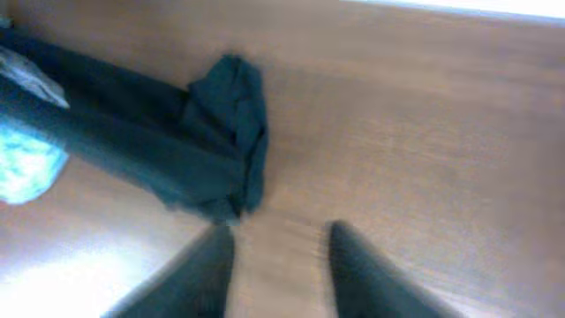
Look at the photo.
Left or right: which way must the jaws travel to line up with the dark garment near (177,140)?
Left
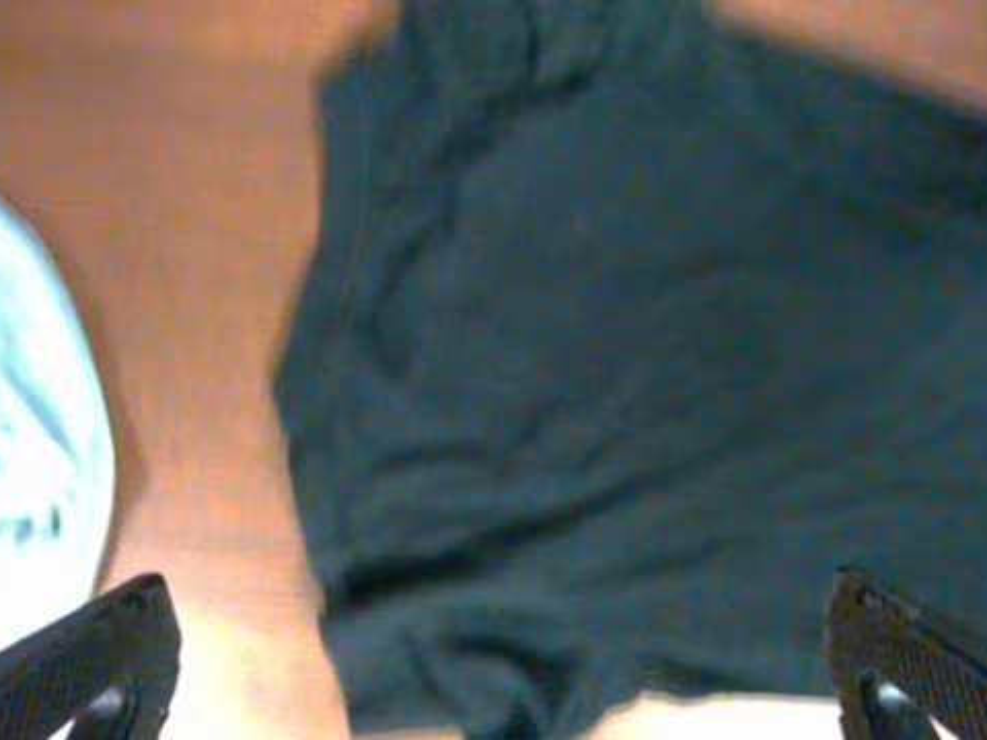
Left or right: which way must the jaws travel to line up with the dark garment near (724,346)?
Right
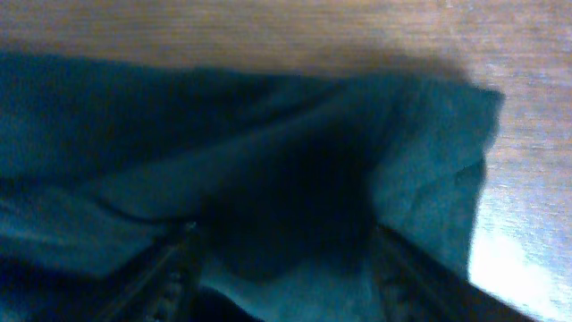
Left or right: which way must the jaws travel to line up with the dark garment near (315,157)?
Right
